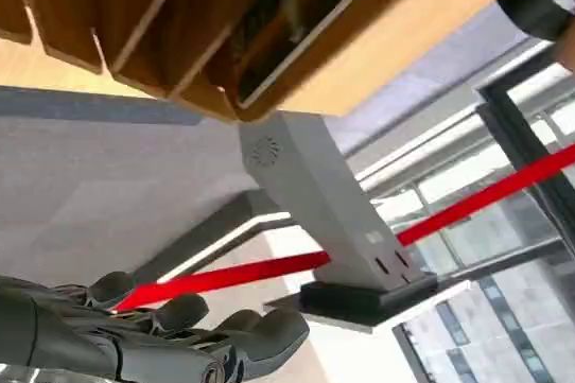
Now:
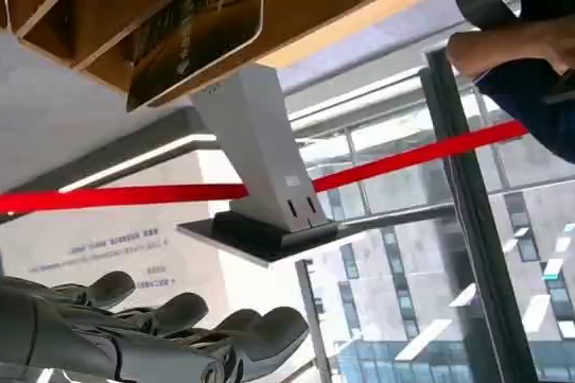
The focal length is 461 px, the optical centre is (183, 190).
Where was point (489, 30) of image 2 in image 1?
[552, 37]
